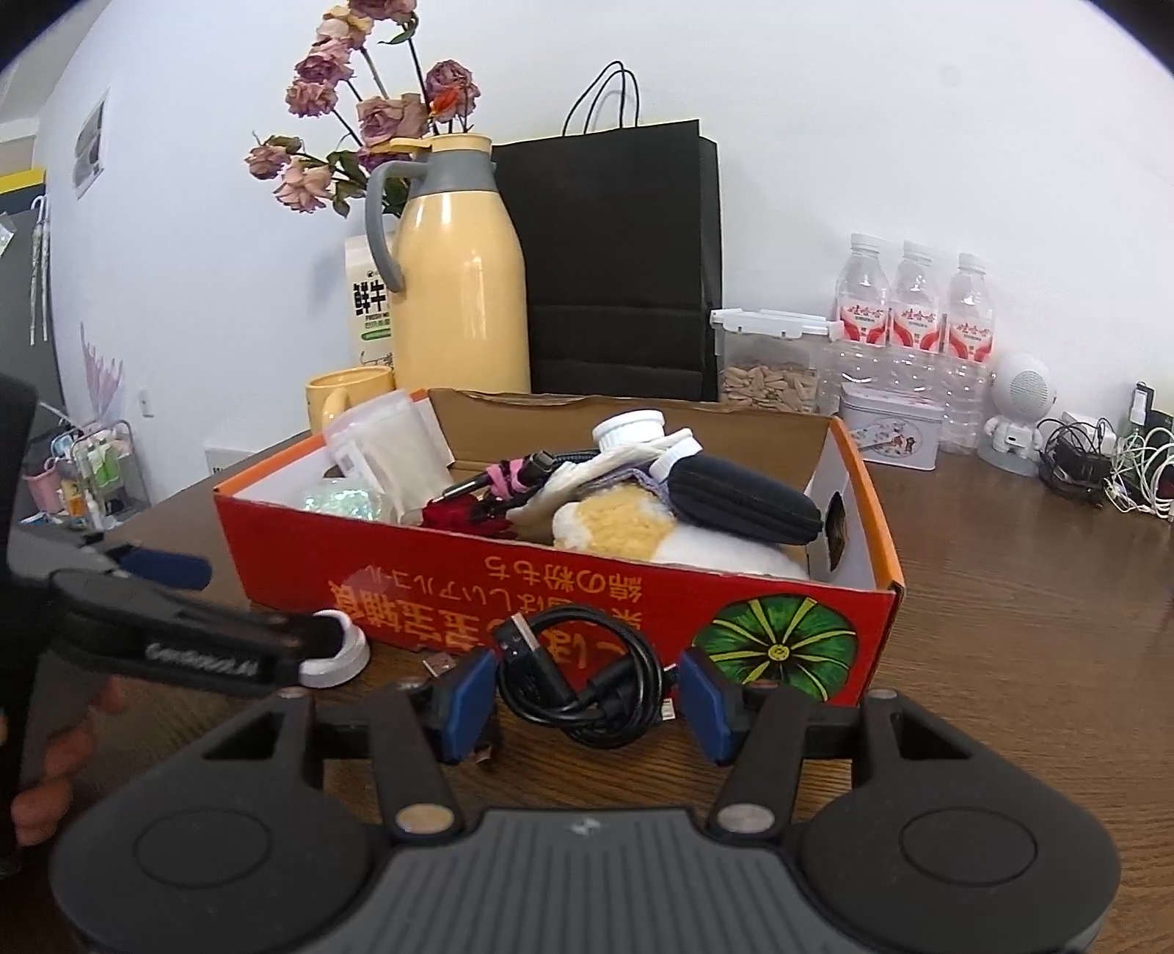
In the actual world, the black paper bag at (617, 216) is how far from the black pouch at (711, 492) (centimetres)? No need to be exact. 41
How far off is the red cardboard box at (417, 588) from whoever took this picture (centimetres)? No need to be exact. 22
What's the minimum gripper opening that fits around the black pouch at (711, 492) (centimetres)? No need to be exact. 3
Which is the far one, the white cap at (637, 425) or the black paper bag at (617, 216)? black paper bag
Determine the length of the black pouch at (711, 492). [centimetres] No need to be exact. 7
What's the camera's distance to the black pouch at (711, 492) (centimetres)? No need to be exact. 23
